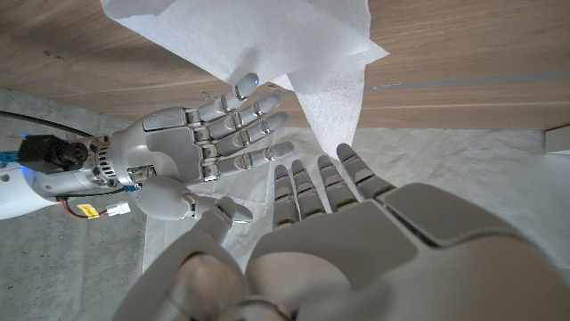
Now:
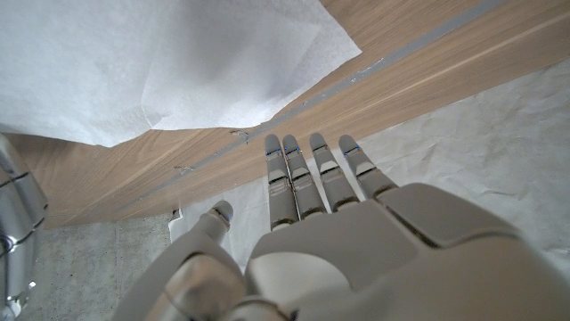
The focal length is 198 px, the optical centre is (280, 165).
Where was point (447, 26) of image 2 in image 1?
[446, 82]
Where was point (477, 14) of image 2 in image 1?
[465, 83]
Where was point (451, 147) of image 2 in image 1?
[413, 160]
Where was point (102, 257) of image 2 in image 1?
hidden
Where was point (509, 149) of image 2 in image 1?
[446, 175]
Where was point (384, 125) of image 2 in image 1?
[375, 124]
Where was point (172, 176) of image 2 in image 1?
[192, 97]
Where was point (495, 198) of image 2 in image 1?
hidden
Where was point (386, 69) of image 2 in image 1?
[398, 90]
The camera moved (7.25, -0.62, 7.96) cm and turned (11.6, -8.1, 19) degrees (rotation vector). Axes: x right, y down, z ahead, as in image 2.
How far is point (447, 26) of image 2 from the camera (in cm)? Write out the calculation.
Match in image 1: (446, 82)
Lens distortion: small, but non-square pixels can throw off triangulation
Depth ≈ 19.5 cm
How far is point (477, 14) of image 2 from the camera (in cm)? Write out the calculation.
Match in image 1: (465, 83)
Lens distortion: small, but non-square pixels can throw off triangulation
Depth ≈ 19.2 cm
